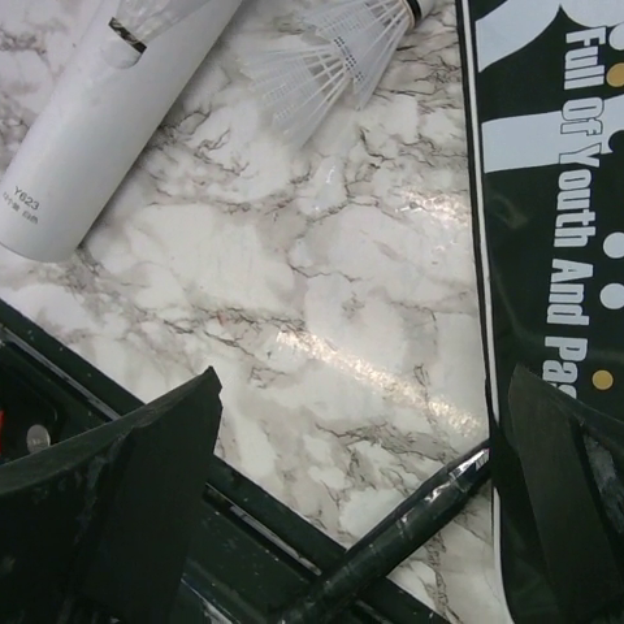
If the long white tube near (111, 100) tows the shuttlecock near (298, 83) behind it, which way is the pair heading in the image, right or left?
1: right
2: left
2
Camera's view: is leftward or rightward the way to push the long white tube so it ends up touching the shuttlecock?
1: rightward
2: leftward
1
